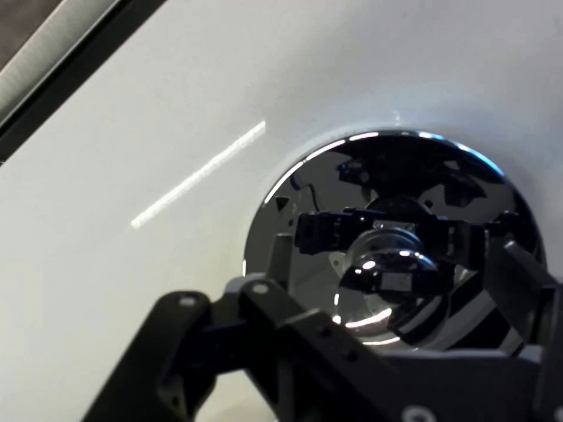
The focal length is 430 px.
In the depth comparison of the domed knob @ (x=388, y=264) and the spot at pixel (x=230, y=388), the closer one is the domed knob @ (x=388, y=264).
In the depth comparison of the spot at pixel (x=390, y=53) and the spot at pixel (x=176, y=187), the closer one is the spot at pixel (x=390, y=53).
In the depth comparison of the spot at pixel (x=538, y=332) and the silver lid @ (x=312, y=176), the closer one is the spot at pixel (x=538, y=332).
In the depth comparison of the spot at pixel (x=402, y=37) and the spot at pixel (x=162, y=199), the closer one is the spot at pixel (x=402, y=37).
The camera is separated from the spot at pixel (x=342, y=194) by 8 in.
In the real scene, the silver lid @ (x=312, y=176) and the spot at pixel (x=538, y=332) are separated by 4 in, point to point.
